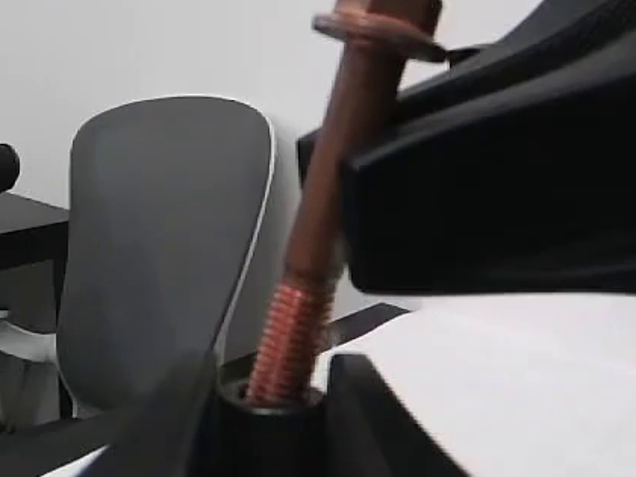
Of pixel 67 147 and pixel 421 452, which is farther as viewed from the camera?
pixel 67 147

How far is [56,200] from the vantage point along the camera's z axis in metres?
1.519

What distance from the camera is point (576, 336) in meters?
0.824

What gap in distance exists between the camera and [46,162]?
1.519 metres

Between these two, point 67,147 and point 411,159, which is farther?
point 67,147

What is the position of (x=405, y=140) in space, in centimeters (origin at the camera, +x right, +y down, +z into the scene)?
(1.2, -1.3, 10.1)

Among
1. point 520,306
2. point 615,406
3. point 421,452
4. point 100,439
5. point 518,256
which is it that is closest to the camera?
point 421,452

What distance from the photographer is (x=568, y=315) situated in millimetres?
828

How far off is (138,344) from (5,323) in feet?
1.017

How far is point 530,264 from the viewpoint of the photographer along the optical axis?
110 millimetres

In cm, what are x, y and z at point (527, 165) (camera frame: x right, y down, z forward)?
(2.9, -1.0, 10.6)

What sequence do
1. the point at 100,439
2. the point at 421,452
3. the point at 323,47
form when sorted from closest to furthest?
the point at 421,452 < the point at 100,439 < the point at 323,47

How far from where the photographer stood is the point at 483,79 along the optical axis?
4.35 inches

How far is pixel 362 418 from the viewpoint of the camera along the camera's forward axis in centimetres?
9.5

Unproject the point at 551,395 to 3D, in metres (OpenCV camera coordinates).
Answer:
(0.217, 0.146, 0.727)

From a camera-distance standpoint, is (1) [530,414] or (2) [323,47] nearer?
(1) [530,414]

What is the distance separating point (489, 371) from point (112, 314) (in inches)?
24.94

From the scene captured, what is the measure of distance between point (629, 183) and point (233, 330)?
3.530ft

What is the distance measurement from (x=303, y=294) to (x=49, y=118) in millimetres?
1488

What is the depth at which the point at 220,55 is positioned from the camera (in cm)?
110.4

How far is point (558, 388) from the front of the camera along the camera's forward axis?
741 mm

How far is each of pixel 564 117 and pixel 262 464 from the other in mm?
64

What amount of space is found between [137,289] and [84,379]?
0.232 m
